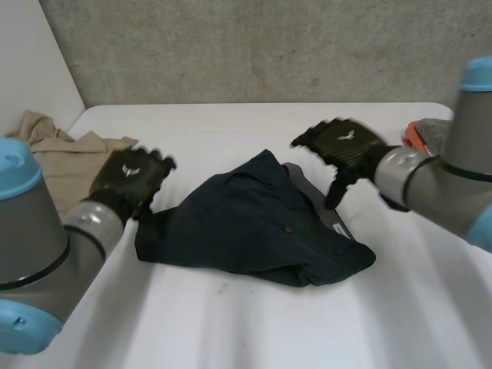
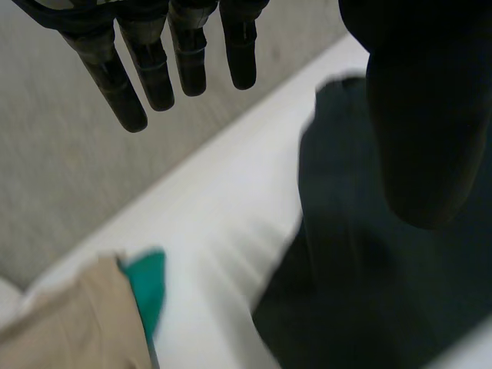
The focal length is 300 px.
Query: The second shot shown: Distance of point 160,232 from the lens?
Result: 47.6 centimeters
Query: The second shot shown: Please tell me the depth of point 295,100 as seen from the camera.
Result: 61.3 centimeters
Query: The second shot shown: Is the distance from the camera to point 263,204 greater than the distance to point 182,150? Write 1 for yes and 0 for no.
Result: 0
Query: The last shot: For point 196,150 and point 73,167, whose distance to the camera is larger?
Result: point 196,150
